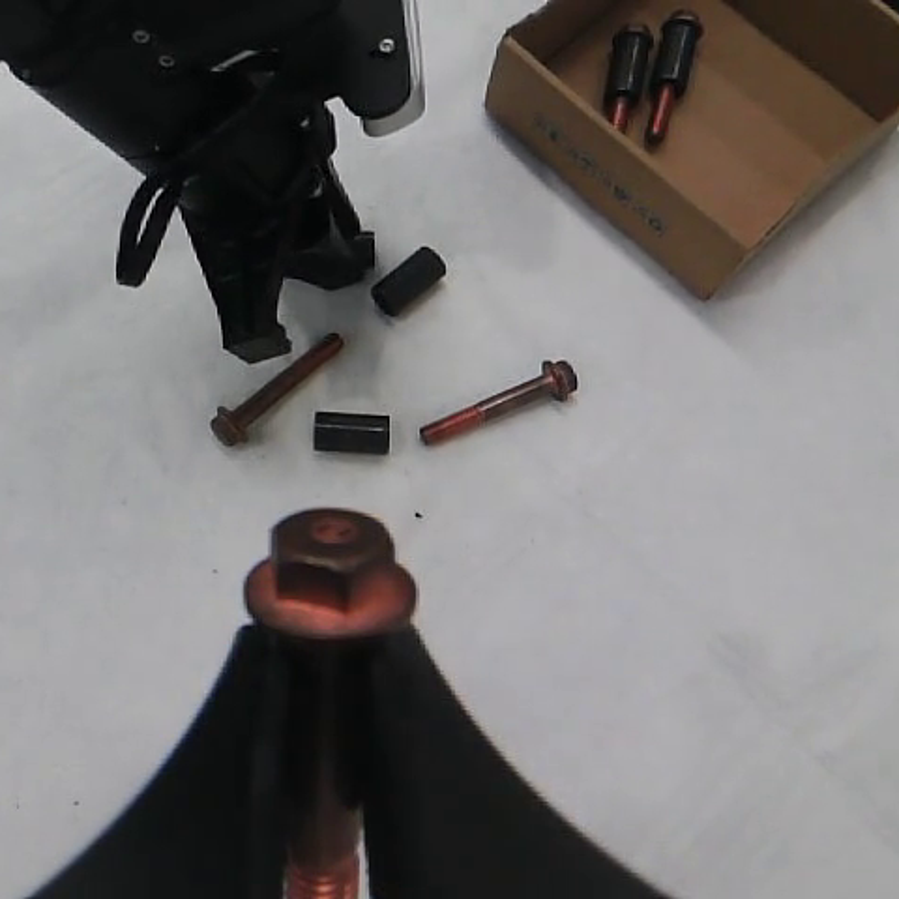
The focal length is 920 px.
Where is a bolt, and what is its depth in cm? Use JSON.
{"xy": [557, 384], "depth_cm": 41.9}
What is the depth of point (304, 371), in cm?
43.1
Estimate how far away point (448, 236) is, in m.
0.460
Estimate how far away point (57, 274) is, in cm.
45.8
